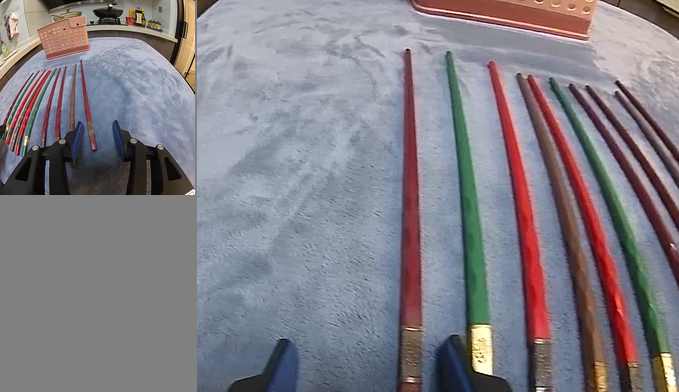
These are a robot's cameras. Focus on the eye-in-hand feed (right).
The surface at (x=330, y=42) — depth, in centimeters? 25.4 centimeters.
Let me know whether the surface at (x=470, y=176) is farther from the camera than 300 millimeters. No.
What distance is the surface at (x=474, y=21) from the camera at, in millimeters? 323 millimeters.
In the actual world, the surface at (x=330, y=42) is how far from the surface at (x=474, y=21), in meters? 0.140 meters.
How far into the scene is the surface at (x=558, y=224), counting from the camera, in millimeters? 172 millimeters.
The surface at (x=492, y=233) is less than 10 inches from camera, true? Yes.
